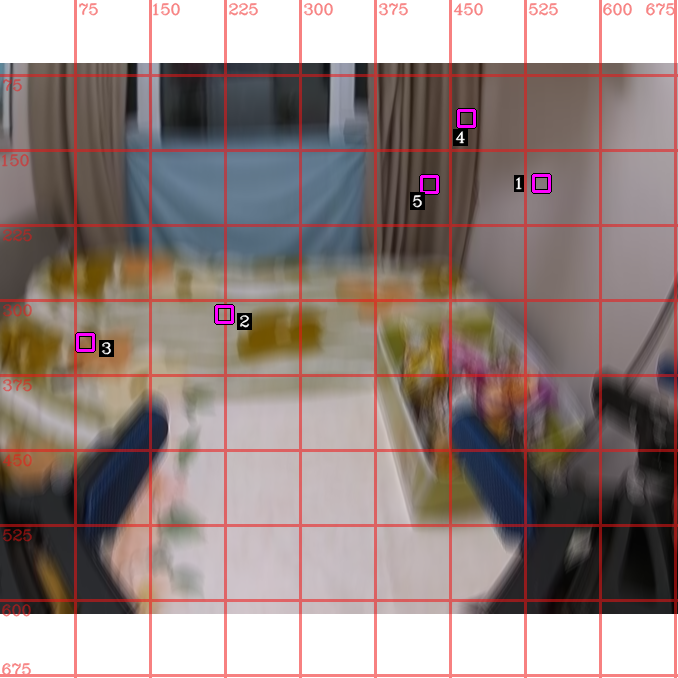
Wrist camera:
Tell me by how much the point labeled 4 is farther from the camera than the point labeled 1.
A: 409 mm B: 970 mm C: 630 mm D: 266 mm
D
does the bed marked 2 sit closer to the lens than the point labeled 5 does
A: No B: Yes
B
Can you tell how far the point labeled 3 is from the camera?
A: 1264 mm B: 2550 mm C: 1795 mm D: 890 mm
D
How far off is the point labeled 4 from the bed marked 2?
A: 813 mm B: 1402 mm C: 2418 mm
B
